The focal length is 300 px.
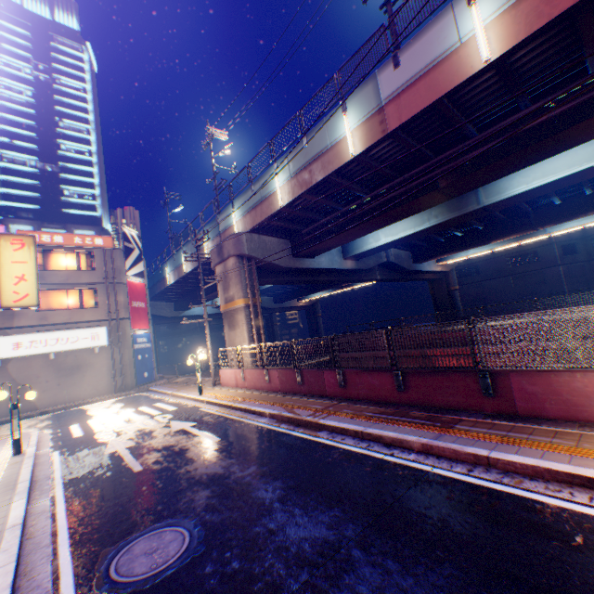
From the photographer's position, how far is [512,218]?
24.8 m

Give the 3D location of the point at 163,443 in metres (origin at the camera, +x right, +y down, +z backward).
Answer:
(-4.19, 4.60, -9.34)

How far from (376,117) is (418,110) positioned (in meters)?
1.75

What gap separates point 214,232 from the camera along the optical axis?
22.5m

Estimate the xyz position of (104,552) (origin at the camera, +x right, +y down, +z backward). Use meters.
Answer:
(-2.90, 3.85, -4.47)

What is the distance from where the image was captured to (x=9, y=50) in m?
45.9

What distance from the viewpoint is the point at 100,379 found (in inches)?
894

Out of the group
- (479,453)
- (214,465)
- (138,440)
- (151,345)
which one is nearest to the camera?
(479,453)

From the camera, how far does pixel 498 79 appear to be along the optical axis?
31.0ft

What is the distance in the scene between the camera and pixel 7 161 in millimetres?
43375

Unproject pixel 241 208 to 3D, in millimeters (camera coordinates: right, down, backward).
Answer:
(-3591, -5764, -19312)

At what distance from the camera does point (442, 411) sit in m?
7.59

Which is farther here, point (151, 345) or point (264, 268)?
point (151, 345)

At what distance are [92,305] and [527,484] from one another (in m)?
27.7

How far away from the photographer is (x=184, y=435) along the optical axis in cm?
978

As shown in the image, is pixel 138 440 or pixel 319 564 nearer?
pixel 319 564

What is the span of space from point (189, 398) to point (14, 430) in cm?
728

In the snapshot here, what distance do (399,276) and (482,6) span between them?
25231mm

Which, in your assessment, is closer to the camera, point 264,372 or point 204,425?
point 204,425

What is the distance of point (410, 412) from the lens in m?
7.97

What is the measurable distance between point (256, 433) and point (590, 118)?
47.2ft

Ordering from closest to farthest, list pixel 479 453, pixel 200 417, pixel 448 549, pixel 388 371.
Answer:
1. pixel 448 549
2. pixel 479 453
3. pixel 388 371
4. pixel 200 417

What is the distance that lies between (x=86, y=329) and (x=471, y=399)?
25322 mm
